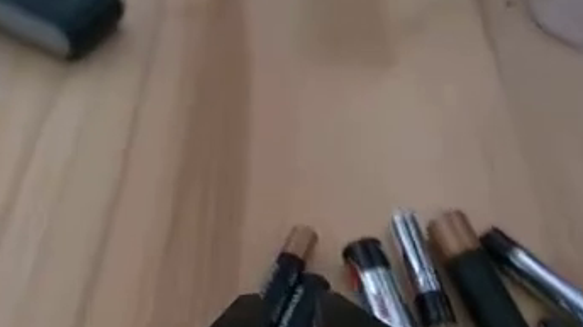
If you measured from the camera, would point 397,148 or point 473,43 be closer? point 397,148
How far away from the viewer does point 475,165 sit? Roughly is fine. approx. 228 mm
How far does the camera sit from point 187,231? Roughly is fine. approx. 196 mm
Point 397,300 or point 551,92: which one is nearer the camera? point 397,300
Where along the depth axis is point 431,129, counting from the camera? Roughly is fine. approx. 240 mm
Tell me the distance between point 397,300 and point 397,148. Roughly is fine. approx. 78 mm
